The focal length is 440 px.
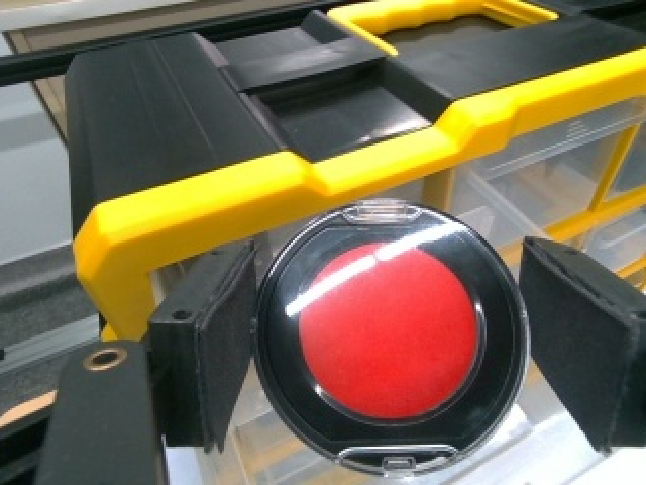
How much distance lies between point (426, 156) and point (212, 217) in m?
0.078

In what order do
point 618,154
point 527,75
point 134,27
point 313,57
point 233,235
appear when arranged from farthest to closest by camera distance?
point 134,27 > point 618,154 > point 313,57 > point 527,75 > point 233,235

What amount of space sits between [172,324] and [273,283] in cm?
2.2

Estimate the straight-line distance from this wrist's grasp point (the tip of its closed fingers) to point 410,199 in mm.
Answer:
76

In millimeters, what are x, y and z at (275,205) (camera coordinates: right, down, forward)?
(-15, -12, 138)

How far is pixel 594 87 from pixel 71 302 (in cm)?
148.9

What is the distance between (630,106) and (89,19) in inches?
47.67

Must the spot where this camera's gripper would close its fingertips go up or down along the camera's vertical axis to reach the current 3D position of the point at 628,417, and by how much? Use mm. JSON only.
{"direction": "down", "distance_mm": 21}

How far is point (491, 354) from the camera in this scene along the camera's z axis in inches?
3.07

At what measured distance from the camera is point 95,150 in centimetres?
15.2

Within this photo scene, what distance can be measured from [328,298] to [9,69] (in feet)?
3.180

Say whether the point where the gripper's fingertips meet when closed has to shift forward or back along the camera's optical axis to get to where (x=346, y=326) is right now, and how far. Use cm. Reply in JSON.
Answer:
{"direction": "back", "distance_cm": 3.2}

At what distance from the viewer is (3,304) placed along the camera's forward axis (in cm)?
136.1

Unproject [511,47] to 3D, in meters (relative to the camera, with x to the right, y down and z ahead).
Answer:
(0.089, -0.092, 0.201)

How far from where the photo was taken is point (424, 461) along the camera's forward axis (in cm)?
7.1

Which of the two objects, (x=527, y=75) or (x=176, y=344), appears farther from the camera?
(x=527, y=75)

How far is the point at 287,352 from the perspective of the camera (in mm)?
80

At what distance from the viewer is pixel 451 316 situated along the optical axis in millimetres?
81

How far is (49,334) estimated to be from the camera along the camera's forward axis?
1.277m

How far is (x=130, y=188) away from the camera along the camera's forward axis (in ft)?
0.443

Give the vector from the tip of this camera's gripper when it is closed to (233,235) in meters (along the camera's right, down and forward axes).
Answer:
(-0.042, -0.010, 0.024)

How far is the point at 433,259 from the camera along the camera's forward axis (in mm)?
85

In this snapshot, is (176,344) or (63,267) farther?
(63,267)

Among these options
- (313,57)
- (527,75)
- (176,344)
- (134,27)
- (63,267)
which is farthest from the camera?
(63,267)

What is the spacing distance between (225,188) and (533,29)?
18.5 centimetres

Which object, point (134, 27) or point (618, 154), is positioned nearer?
point (618, 154)

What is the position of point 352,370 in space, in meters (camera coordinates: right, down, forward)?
(0.005, 0.023, 0.078)
